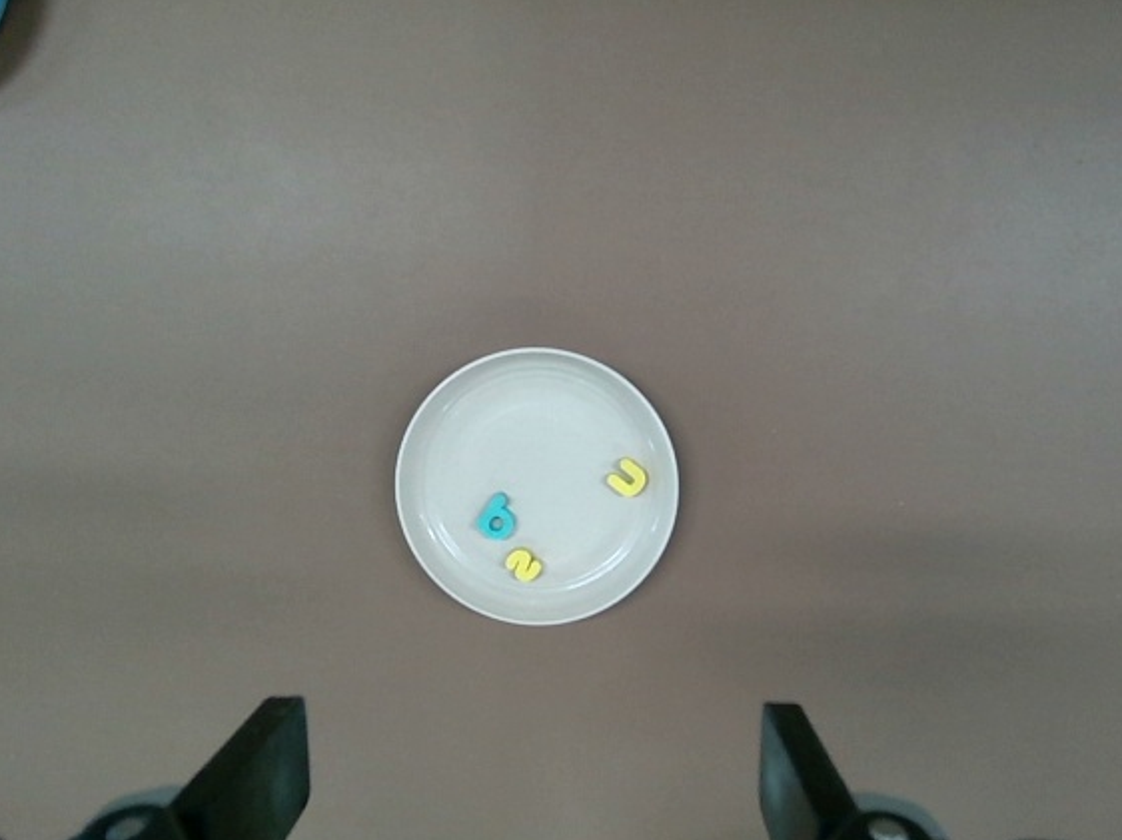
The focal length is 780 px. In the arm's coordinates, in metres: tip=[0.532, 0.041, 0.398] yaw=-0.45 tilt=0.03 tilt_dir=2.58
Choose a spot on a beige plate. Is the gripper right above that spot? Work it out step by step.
Beige plate: pixel (530, 425)
Going straight down, the gripper lands at: (586, 458)
Error right in the picture ≈ -0.040 m
Error up in the picture ≈ 0.024 m
Picture right, in the arm's axes = (cos(yaw), sin(yaw)) = (cos(-0.45), sin(-0.45)) = (0.900, -0.435)
Picture up, in the arm's axes = (-sin(yaw), cos(yaw)) = (0.435, 0.900)
Move = error right × picture right + error up × picture up = -0.040 × (0.900, -0.435) + 0.024 × (0.435, 0.900) = (-0.026, 0.039) m
Target = tip + move = (0.532, 0.041) + (-0.026, 0.039) = (0.506, 0.080) m
Length of the move = √((-0.026)² + 0.039²) = 0.047 m
Lined up (within 0.02 m)? 0.047 ≥ 0.02, so no
